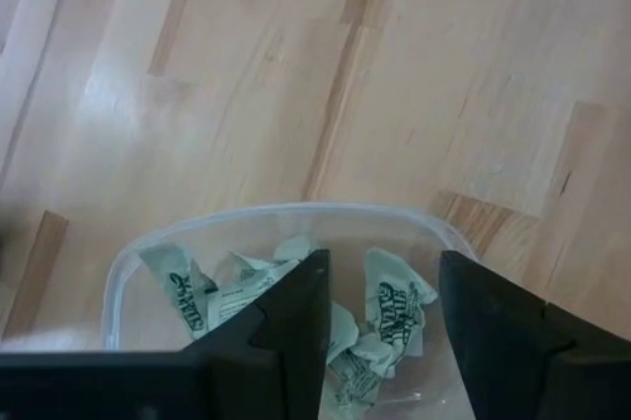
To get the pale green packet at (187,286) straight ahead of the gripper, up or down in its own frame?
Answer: Down.
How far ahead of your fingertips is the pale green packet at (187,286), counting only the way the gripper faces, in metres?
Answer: 0.051 m.
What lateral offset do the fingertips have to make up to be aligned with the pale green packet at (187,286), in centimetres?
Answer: Left 7.8 cm.
